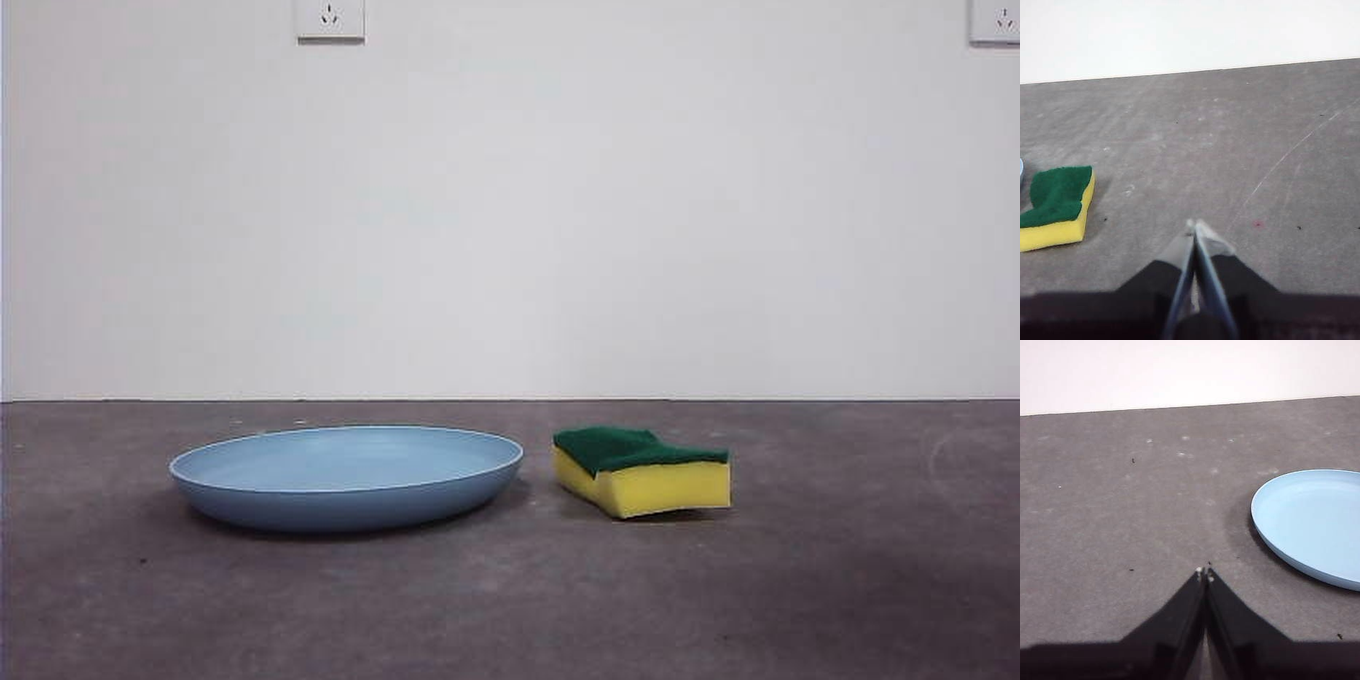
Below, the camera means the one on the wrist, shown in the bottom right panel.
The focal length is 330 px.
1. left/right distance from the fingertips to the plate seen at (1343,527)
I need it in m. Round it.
0.15 m right.
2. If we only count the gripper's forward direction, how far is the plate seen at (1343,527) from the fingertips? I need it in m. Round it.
Roughly 0.21 m.
